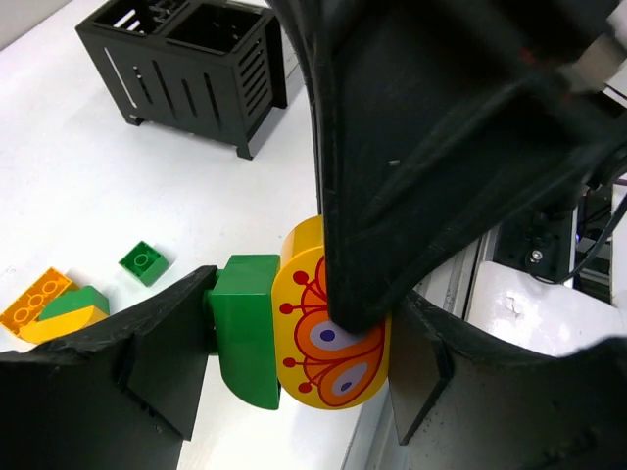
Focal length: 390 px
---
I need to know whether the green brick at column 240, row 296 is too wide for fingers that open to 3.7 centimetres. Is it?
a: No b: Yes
a
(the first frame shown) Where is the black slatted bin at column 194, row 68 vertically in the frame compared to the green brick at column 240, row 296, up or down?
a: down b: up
b
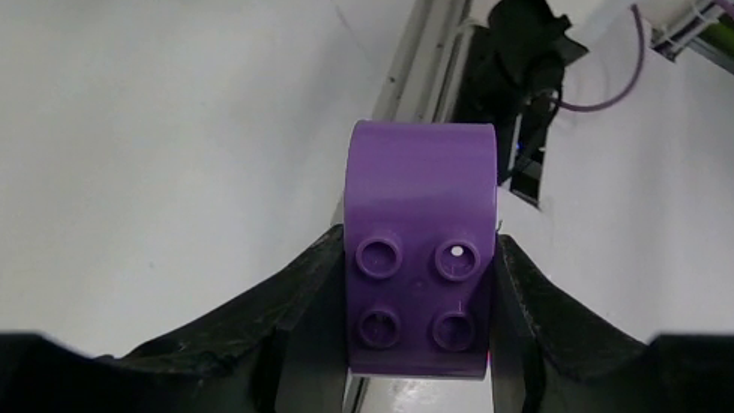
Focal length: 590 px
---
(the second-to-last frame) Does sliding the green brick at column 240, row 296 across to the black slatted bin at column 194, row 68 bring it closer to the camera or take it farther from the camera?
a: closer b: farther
b
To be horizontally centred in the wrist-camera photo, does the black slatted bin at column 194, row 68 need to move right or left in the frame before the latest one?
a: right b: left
a
